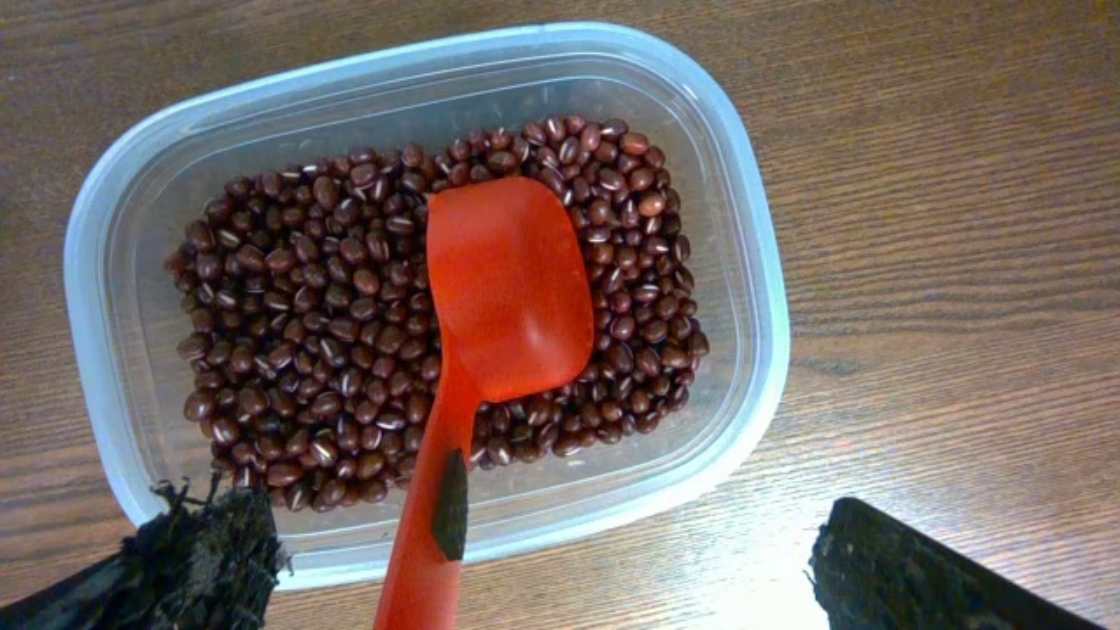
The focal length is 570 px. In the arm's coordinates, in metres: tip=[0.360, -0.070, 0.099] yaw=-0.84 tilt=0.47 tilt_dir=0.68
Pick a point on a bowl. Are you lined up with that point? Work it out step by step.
Bowl: pixel (417, 93)
Where the gripper would land: (549, 453)
Error right in the image: about -0.033 m
Error up in the image: about 0.090 m
Image right, in the arm's axes = (cos(yaw), sin(yaw)) = (cos(-0.84), sin(-0.84)) = (0.667, -0.745)
Image up, in the arm's axes = (-sin(yaw), cos(yaw)) = (0.745, 0.667)
Move = error right * image right + error up * image up = -0.033 * (0.667, -0.745) + 0.090 * (0.745, 0.667) = (0.045, 0.085) m
New position = tip + move = (0.360, -0.070) + (0.045, 0.085) = (0.405, 0.015) m
Length of the move = sqrt(0.045^2 + 0.085^2) = 0.096 m
Lined up (within 0.02 m)? 0.096 >= 0.02, so no
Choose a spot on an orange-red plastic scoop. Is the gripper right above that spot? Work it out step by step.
Orange-red plastic scoop: pixel (511, 291)
Where the gripper would land: (549, 453)
Error right in the image: about -0.009 m
Error up in the image: about 0.041 m
Image right, in the arm's axes = (cos(yaw), sin(yaw)) = (cos(-0.84), sin(-0.84)) = (0.667, -0.745)
Image up, in the arm's axes = (-sin(yaw), cos(yaw)) = (0.745, 0.667)
Move = error right * image right + error up * image up = -0.009 * (0.667, -0.745) + 0.041 * (0.745, 0.667) = (0.025, 0.034) m
New position = tip + move = (0.360, -0.070) + (0.025, 0.034) = (0.385, -0.036) m
Length of the move = sqrt(0.025^2 + 0.034^2) = 0.042 m
Lined up (within 0.02 m)? 0.042 >= 0.02, so no
